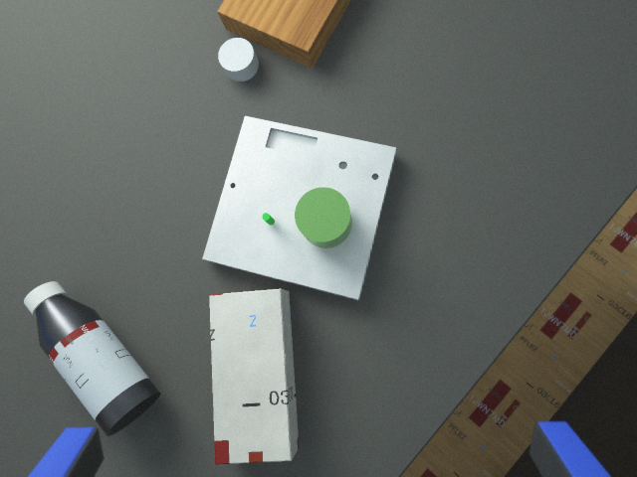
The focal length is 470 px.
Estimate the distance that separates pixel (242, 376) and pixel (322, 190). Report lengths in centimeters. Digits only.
15
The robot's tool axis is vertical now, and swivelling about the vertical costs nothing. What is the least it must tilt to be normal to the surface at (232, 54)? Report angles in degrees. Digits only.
0
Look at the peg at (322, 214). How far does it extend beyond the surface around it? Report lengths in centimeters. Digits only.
3
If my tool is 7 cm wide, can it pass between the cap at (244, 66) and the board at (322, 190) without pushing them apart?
No
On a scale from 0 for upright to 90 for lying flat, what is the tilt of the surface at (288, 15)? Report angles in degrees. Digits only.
90
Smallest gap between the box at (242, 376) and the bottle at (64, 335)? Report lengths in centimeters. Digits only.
5
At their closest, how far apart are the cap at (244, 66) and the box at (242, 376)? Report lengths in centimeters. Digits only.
20
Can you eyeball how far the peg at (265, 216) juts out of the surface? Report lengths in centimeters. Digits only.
2
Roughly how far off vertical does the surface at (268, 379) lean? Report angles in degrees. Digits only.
90
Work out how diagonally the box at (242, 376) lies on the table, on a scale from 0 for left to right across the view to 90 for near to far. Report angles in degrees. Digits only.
86
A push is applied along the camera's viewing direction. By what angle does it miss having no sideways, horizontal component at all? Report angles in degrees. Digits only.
11
